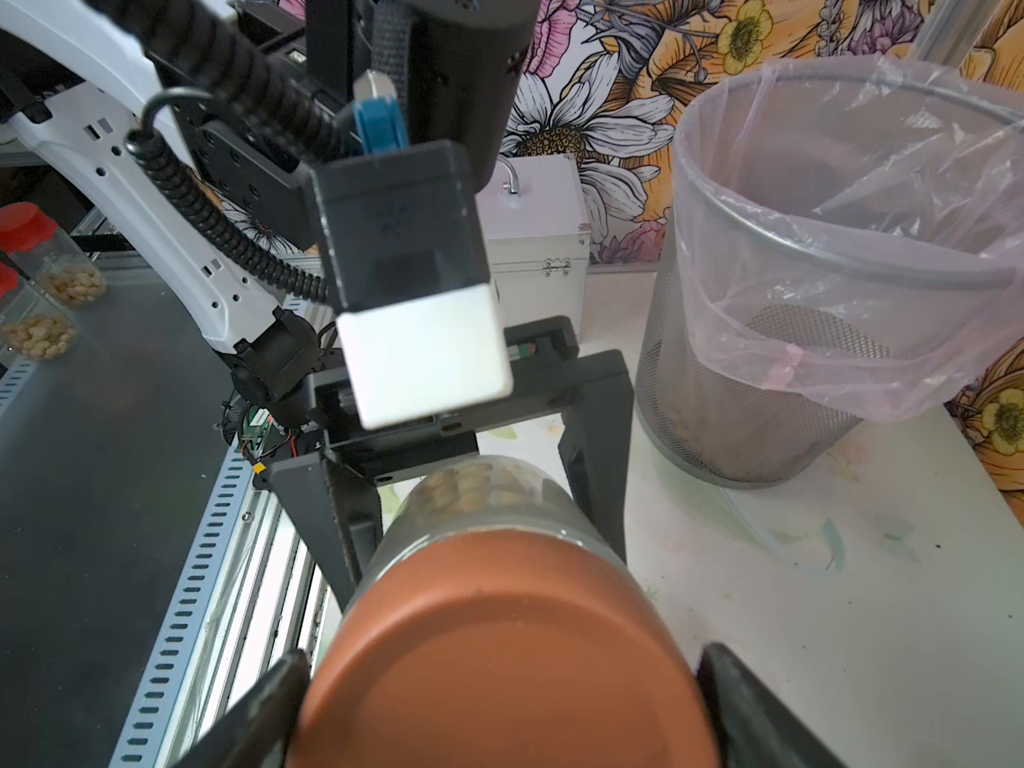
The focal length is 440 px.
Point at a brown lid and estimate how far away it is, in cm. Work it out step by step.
Position in the image: (503, 672)
Endpoints: (323, 660), (683, 660)
Size in pixels = 683 - 323 = 360 px
Physical size ≈ 6.2 cm
Depth = focal length * physical size / size in pixels = 440 * 6.2 / 360 = 7.6 cm
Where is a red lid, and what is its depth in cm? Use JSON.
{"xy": [19, 226], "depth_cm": 57.2}
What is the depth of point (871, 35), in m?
0.514
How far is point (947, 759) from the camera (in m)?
0.356
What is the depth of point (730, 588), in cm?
43.1
